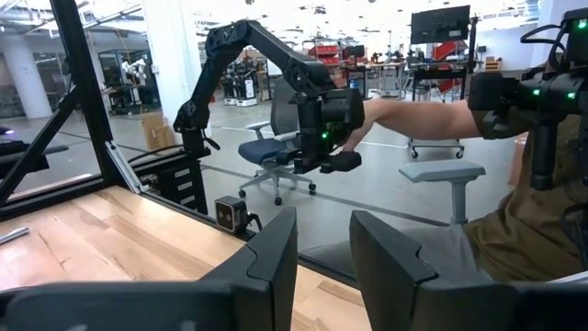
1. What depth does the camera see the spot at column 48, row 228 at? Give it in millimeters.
about 551 mm
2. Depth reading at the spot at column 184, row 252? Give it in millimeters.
about 444 mm
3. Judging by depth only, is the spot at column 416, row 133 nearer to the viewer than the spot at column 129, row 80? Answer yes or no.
yes
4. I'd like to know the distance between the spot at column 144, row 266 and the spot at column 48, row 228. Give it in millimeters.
about 287 mm
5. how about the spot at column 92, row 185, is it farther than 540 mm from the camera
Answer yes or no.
yes
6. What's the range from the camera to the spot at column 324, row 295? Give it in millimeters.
about 339 mm
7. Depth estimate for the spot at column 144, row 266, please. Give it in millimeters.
about 416 mm
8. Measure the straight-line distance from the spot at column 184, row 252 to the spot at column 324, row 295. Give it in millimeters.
about 227 mm
